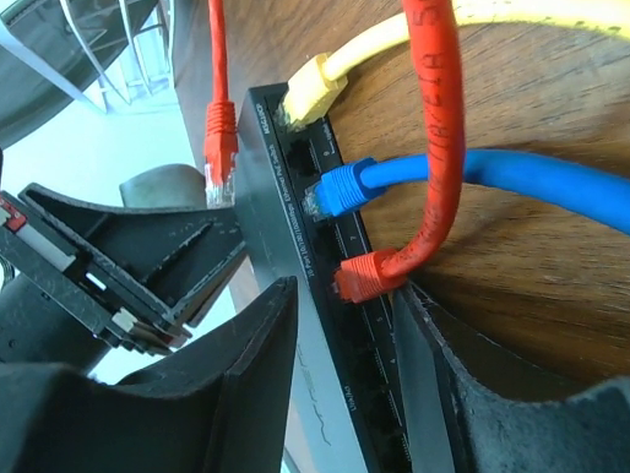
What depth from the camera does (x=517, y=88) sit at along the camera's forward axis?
8.4cm

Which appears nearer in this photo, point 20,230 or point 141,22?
point 20,230

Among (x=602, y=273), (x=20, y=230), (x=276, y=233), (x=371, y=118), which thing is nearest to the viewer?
(x=602, y=273)

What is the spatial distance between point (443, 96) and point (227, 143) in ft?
0.45

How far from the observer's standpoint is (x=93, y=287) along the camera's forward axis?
233 mm

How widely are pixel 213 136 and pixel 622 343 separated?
0.527 feet

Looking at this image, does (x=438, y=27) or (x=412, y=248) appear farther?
(x=412, y=248)

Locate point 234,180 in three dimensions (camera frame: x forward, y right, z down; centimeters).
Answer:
(22.2, -3.6, -2.5)

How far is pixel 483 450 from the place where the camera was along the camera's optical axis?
0.06 m

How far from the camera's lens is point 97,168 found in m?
0.61

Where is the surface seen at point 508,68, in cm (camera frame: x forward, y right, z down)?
(8.5, 3.5, -3.1)

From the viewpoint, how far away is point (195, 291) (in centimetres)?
23.3

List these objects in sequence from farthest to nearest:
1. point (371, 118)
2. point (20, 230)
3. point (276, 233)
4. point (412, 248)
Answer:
point (20, 230)
point (276, 233)
point (371, 118)
point (412, 248)

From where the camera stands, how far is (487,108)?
0.306 feet

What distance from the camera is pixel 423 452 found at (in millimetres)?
95

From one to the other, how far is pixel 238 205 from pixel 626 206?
0.19 m

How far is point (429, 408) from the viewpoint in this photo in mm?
87

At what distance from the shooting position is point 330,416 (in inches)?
6.85

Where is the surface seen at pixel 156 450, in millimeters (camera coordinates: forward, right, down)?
(52, -17, 23)

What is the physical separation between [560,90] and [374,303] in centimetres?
9.4

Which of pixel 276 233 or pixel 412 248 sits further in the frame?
pixel 276 233

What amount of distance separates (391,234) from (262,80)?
4.93 inches

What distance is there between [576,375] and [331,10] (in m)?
0.12
